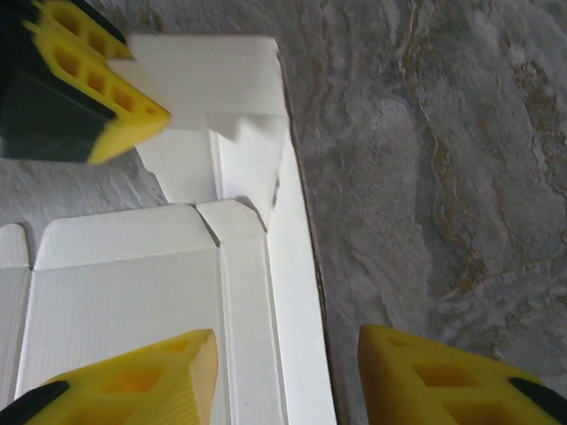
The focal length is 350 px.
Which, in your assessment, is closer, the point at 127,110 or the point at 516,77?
the point at 127,110

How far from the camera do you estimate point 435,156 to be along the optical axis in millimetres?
274

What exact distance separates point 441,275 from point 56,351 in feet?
0.994

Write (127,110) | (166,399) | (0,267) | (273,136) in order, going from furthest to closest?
(0,267)
(273,136)
(127,110)
(166,399)

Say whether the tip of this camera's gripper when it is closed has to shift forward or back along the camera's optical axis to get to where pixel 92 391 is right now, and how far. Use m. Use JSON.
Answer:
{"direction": "back", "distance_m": 0.032}

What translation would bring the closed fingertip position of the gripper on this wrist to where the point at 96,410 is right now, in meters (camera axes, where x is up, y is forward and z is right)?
(0.002, -0.035, -0.033)

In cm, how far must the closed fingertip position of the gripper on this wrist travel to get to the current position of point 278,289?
17.2

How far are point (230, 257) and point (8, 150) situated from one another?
0.157m

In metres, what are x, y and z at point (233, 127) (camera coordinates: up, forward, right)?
(0.042, 0.170, -0.025)

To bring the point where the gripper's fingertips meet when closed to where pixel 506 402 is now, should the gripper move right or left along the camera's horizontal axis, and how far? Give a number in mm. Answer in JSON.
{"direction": "right", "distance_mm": 36}

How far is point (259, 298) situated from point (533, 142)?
0.254m

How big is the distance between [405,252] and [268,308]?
0.116m

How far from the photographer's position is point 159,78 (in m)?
0.148

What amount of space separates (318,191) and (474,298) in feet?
0.498

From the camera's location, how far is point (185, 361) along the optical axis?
7.2 cm

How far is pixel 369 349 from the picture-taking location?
83 mm

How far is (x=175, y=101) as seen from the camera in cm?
15.8

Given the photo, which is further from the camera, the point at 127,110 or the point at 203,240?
the point at 203,240

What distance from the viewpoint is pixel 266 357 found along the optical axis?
0.266m

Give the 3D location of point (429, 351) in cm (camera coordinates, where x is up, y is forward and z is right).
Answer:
(-3.0, 7.4, 3.1)

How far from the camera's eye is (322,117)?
271 millimetres

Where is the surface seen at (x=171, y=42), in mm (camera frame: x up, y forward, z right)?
(70, 141, -46)

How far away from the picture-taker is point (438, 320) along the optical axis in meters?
0.273

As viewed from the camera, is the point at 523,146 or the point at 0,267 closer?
the point at 0,267

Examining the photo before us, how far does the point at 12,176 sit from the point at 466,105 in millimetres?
357

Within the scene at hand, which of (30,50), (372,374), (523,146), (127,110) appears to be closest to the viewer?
(372,374)

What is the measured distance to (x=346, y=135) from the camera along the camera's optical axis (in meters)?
0.271
